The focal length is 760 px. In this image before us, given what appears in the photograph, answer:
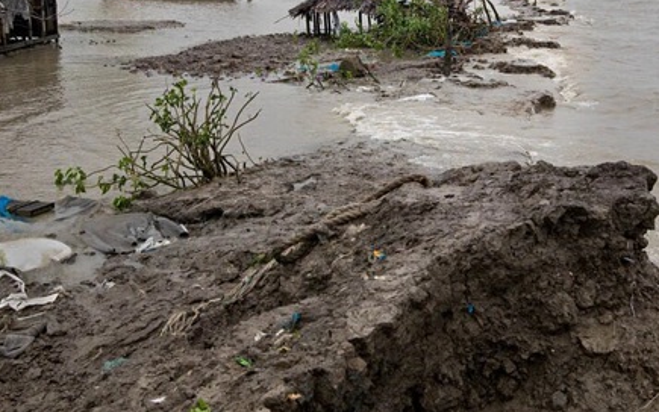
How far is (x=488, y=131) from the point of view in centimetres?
1002

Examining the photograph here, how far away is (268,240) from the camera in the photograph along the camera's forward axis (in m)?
5.28

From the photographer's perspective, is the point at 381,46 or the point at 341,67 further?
the point at 381,46

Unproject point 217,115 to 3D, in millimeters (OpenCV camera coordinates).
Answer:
(-1062, -868, 7342)

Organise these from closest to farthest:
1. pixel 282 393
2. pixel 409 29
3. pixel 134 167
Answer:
pixel 282 393 → pixel 134 167 → pixel 409 29

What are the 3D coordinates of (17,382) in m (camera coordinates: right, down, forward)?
(-1.58, 0.89, 4.10)

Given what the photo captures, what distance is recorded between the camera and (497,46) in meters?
17.9

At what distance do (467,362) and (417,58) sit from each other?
47.7 feet

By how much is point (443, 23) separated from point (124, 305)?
14.2 m

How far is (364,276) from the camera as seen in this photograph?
3698 millimetres

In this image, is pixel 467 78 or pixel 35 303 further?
pixel 467 78

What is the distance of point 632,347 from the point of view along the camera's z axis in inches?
136

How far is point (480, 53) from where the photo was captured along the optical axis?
17.3 meters

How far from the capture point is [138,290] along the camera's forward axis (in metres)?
5.04

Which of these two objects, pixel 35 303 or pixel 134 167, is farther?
pixel 134 167

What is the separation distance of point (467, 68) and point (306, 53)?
12.9 ft

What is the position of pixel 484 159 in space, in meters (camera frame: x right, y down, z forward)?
(1.75, -0.52, 8.43)

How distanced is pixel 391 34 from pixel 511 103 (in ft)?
23.5

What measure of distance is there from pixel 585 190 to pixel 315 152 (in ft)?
16.4

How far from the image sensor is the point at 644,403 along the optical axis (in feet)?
10.9

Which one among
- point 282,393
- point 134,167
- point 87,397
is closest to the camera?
point 282,393

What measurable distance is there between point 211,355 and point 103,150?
6.32 metres

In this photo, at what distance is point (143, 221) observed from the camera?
6.18 m
